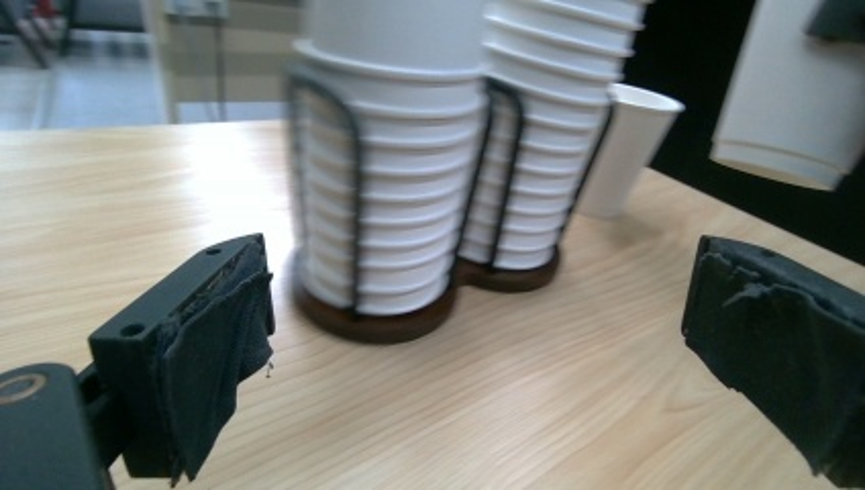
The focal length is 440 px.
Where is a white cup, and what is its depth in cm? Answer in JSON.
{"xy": [647, 111], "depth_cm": 35.5}
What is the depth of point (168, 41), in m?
1.33
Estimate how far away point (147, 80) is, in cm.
260.0
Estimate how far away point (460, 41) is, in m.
0.18
